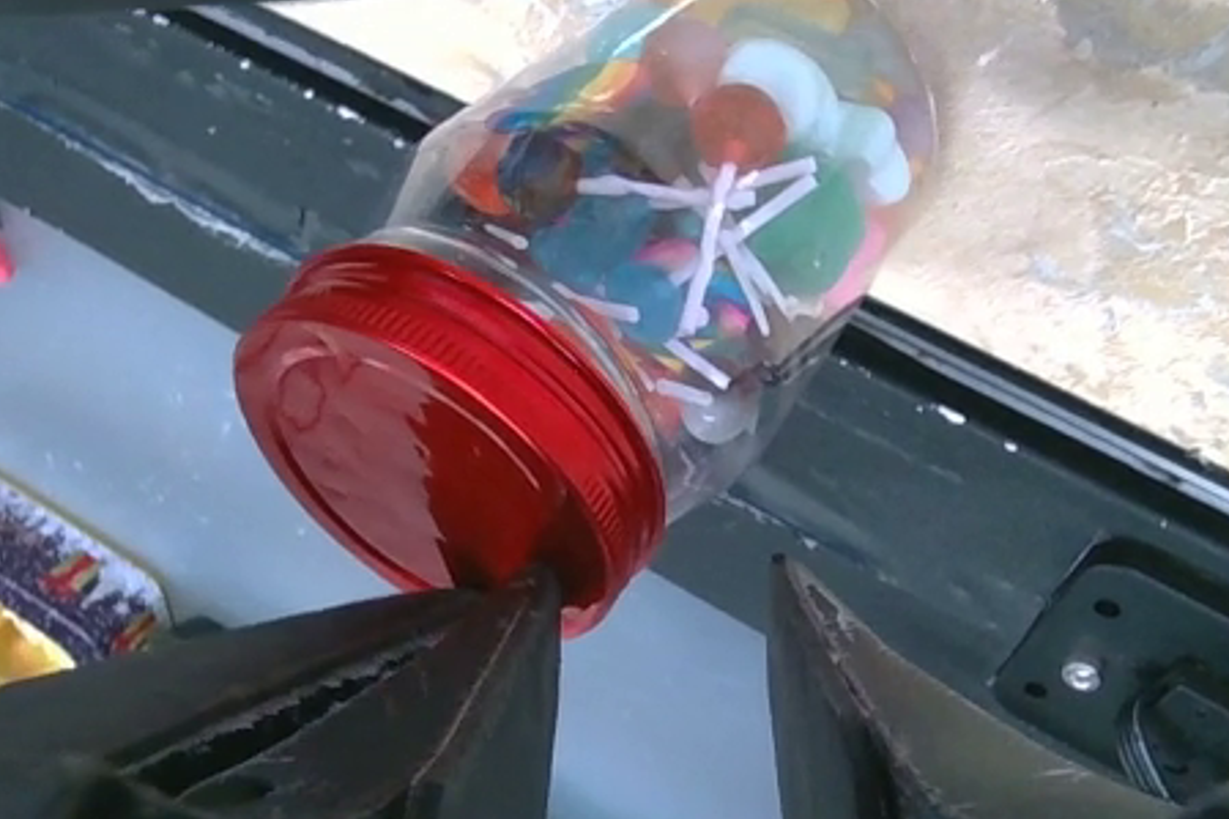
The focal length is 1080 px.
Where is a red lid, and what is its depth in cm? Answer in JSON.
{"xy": [436, 420], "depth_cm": 13.5}
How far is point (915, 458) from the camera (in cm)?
27.3
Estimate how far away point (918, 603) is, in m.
0.301
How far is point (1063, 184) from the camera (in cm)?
21.6
